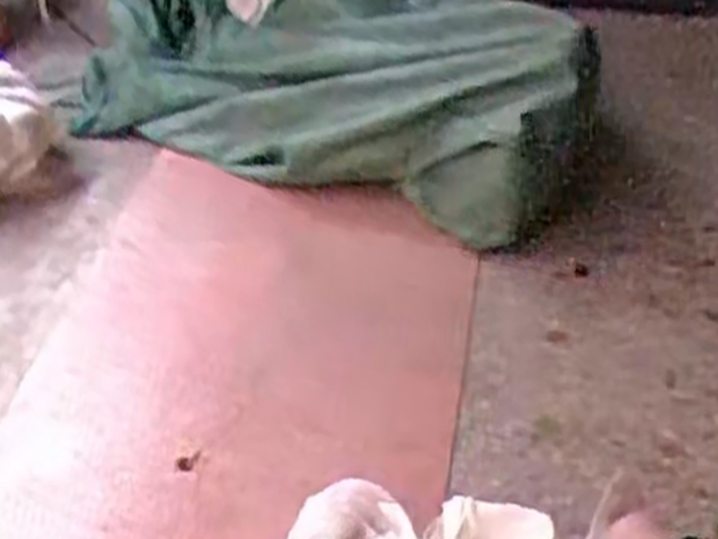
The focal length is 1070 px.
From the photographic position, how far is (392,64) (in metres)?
1.798

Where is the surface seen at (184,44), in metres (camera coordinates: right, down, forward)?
(-0.303, -0.394, 1.914)

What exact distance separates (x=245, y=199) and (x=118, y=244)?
0.661ft

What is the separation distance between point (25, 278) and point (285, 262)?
14.28 inches

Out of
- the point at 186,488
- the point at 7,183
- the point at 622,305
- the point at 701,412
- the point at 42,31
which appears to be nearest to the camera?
the point at 186,488

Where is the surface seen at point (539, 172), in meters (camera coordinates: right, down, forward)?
(0.258, -0.138, 1.516)

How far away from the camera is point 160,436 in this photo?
123.8cm

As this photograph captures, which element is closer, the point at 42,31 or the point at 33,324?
the point at 33,324

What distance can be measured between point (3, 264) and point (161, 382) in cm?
36.5

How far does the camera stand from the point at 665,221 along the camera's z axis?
5.157 feet

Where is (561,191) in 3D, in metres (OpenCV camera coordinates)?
(0.291, -0.112, 1.525)

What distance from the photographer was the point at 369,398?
1.367 metres

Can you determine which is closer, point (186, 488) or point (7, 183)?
point (186, 488)

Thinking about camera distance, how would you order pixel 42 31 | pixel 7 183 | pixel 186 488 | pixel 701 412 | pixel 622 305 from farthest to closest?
pixel 42 31, pixel 7 183, pixel 622 305, pixel 701 412, pixel 186 488

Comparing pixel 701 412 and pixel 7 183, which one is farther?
pixel 7 183

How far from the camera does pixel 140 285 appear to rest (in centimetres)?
151.1

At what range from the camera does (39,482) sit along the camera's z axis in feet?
3.855

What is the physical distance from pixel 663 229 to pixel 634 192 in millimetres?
80

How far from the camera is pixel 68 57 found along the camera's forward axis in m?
2.033

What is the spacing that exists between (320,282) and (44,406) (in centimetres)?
43.1

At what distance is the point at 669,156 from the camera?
1.492m

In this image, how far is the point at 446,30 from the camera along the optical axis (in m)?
1.738

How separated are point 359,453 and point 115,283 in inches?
17.87
